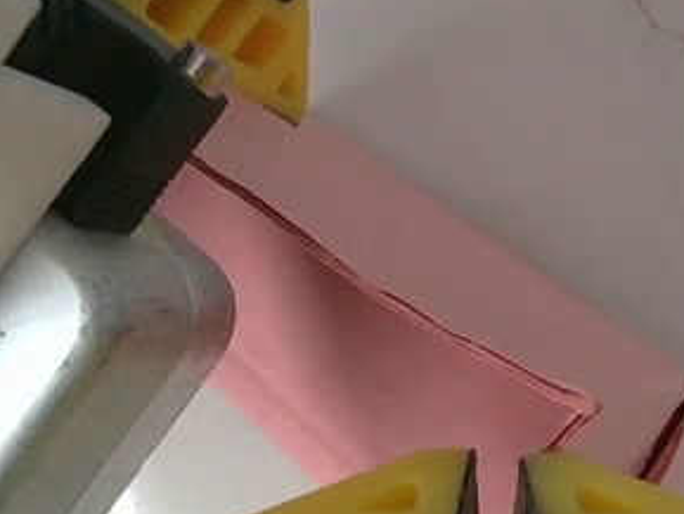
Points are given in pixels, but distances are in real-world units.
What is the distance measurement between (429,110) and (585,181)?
0.167ft

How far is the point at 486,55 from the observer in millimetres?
265

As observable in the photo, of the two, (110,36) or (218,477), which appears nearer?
(110,36)

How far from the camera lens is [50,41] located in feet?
0.284

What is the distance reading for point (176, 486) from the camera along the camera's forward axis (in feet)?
0.878

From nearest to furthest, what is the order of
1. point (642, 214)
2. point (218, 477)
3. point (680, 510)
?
point (680, 510) < point (642, 214) < point (218, 477)

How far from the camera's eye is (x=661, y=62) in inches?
9.66

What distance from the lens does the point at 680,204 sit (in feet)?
0.772

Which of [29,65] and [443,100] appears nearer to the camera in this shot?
[29,65]

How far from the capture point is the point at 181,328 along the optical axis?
8.9cm

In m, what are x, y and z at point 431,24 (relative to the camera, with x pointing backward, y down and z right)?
(-0.273, -0.069, 0.027)

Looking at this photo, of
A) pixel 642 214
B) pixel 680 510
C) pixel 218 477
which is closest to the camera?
pixel 680 510

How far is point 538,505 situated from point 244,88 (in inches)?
4.49

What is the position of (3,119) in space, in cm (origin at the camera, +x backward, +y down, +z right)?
(-7.8, -1.1, -2.7)

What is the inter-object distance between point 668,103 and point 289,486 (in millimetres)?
144

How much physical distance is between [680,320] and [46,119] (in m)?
0.187

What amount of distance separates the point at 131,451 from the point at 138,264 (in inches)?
0.88

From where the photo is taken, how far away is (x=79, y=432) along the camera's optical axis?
85 millimetres

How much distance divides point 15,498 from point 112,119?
0.107 feet

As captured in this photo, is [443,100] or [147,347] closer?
[147,347]

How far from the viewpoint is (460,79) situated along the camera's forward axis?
0.872 ft

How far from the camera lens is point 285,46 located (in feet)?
0.568

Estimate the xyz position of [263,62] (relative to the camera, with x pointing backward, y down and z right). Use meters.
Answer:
(-0.173, -0.036, -0.014)
